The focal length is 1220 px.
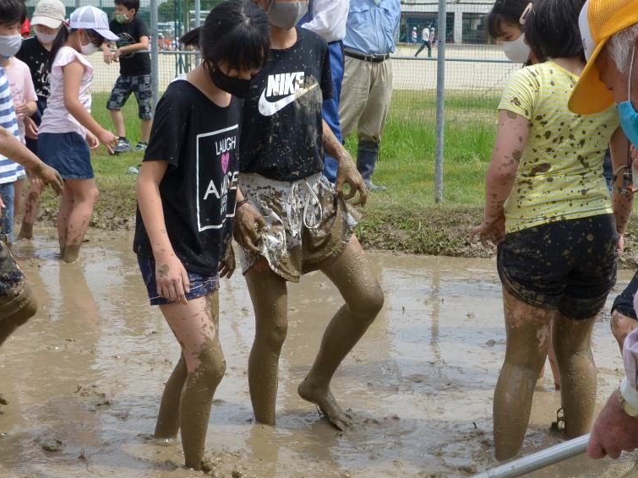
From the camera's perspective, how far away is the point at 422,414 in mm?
5625

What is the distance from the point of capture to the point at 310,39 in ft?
16.4

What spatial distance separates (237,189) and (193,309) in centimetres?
51

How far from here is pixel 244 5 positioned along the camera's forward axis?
452cm

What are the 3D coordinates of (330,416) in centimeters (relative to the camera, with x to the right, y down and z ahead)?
(5, 79, 539)

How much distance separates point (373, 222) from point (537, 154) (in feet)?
16.9

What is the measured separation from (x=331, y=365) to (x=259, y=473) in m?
0.71

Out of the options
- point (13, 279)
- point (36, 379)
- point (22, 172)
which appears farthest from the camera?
point (22, 172)

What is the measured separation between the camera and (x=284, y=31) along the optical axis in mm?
4812

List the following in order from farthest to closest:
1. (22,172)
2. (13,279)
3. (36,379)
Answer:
1. (22,172)
2. (36,379)
3. (13,279)

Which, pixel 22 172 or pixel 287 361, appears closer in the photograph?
pixel 287 361

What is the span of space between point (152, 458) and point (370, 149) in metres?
6.44

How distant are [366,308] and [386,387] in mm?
1021

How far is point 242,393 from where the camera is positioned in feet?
19.3

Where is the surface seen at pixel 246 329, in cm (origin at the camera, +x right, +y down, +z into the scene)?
(-41, 52, 706)

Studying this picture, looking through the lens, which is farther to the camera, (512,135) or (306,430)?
(306,430)

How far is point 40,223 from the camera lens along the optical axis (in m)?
10.0

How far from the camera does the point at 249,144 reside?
4877 millimetres

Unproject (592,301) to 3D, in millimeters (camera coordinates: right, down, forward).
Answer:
(1070, 245, 4684)

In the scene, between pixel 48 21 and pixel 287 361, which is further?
pixel 48 21

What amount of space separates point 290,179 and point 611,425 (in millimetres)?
2351

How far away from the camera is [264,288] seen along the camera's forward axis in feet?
16.3

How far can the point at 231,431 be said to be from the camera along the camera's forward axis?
5.35 meters
